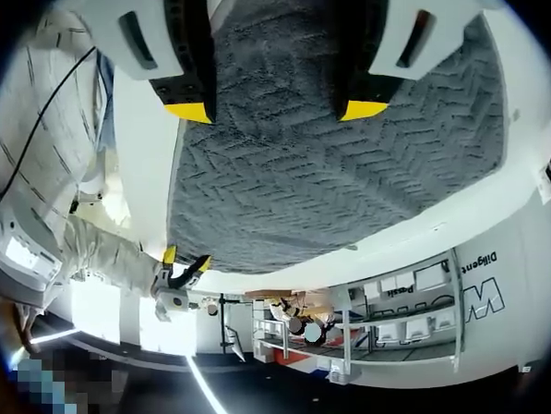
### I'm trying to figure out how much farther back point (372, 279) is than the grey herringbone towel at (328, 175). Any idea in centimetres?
203.4

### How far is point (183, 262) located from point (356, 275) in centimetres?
83.3

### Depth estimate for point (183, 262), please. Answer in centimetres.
52.0

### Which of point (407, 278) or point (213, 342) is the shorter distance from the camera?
point (407, 278)

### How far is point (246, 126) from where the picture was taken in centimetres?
12.7

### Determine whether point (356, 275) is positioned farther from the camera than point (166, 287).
yes

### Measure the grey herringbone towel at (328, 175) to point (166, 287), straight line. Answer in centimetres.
43.7

